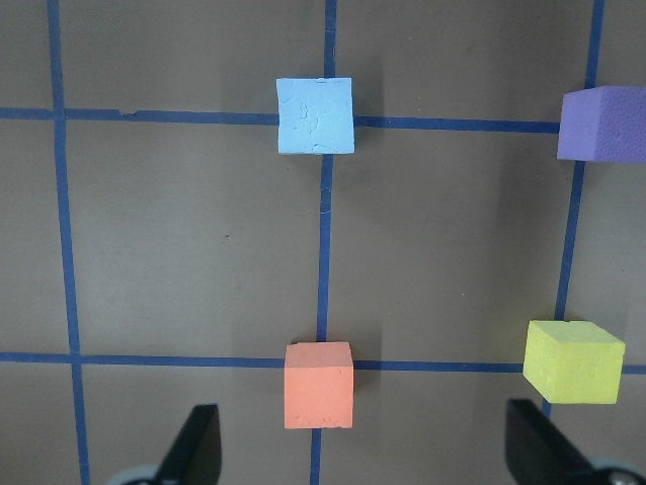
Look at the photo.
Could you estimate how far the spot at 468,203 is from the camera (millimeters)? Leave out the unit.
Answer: 445
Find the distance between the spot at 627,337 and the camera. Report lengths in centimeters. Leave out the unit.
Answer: 47.3
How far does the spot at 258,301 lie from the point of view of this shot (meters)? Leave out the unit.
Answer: 0.462
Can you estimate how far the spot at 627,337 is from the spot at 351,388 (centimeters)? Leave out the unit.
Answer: 29.0
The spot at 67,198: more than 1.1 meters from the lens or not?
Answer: No
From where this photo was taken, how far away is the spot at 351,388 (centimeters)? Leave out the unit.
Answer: 41.3
